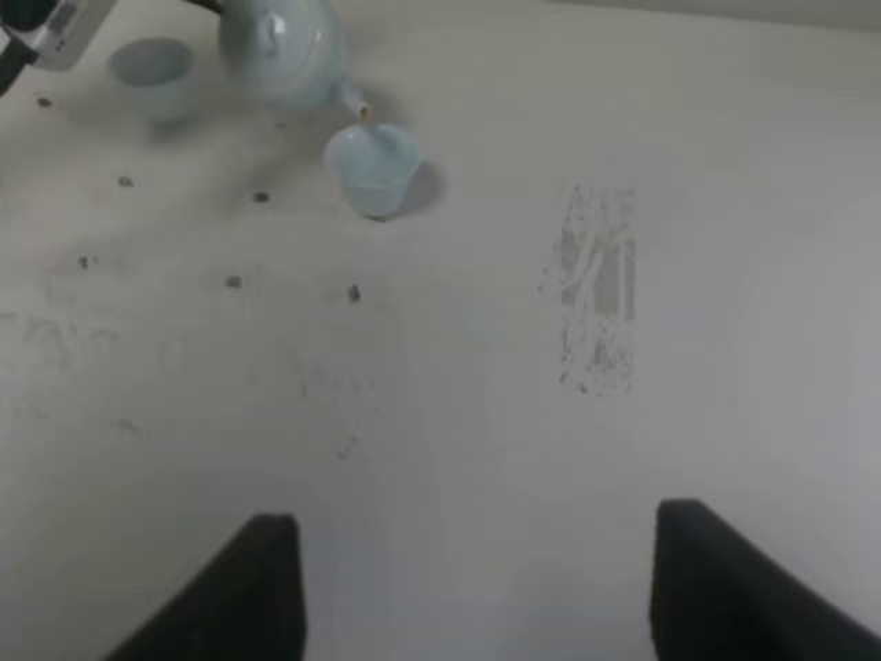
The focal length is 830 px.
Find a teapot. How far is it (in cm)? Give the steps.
Location: (282, 47)
Endpoints: (223, 60), (346, 60)
Span in the image = 346 − 223 = 123 px
Physical span ≈ 7.2 cm
Distance = focal length × physical span / span in the image = 830 × 7.2 / 123 = 48.6 cm
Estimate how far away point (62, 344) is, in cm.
47.1
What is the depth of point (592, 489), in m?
0.413
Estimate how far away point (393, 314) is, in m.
0.486
